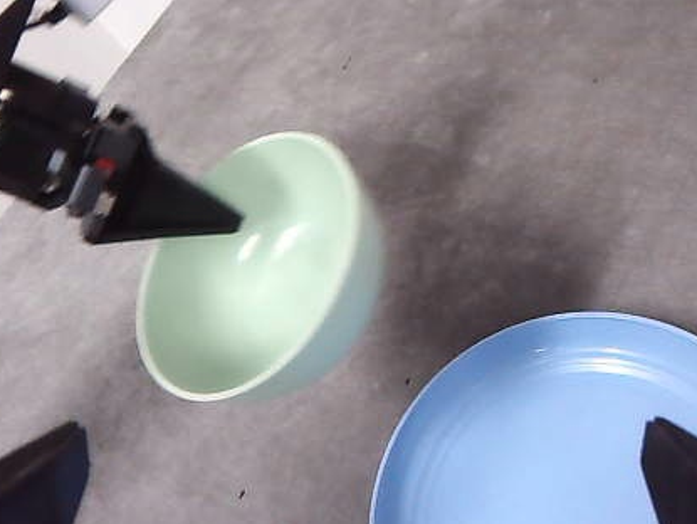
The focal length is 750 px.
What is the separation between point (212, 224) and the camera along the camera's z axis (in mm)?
394

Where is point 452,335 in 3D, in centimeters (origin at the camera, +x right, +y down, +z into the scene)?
(6.2, 4.3, 44.7)

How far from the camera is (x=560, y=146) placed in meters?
0.488

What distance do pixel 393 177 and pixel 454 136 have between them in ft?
0.170

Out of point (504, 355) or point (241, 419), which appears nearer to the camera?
point (504, 355)

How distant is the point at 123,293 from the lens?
24.78 inches

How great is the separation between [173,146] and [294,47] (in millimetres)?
148

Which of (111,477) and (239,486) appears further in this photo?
(111,477)

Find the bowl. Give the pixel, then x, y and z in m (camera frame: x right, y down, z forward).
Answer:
(269,284), at (-0.044, 0.013, 0.420)

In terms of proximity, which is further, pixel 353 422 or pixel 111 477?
pixel 111 477

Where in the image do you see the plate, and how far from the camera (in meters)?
[586, 501], 0.354 meters

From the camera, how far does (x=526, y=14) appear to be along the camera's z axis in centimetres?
57.7

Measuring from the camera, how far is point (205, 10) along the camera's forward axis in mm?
847

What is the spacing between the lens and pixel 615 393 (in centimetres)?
37.4

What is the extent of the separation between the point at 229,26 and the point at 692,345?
605mm

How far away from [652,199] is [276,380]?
24.5cm

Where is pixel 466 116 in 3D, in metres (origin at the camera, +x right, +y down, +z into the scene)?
(0.085, -0.105, 0.547)

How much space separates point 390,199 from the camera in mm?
537

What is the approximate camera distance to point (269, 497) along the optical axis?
1.463 ft
